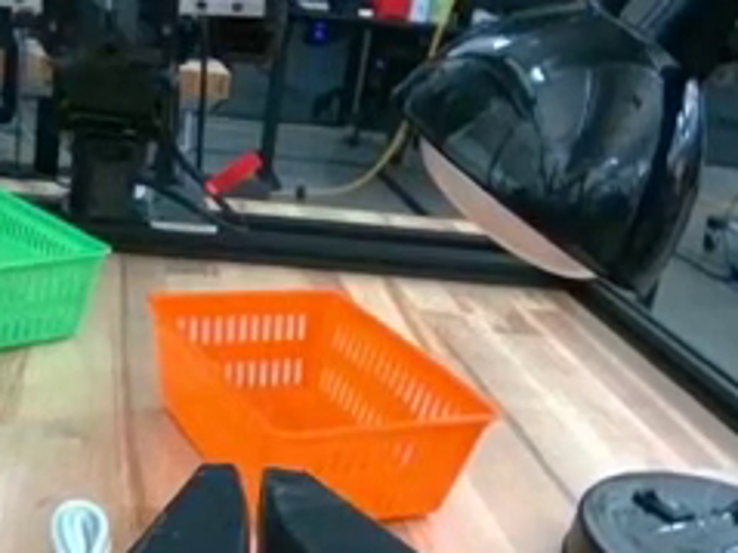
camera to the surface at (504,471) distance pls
About 20.4 in.
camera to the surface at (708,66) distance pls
About 15.4 in.
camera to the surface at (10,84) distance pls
About 60.8 in.
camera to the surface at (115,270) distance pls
About 27.3 in.
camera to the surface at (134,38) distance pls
About 21.4 in.
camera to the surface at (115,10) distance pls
About 21.1 in.
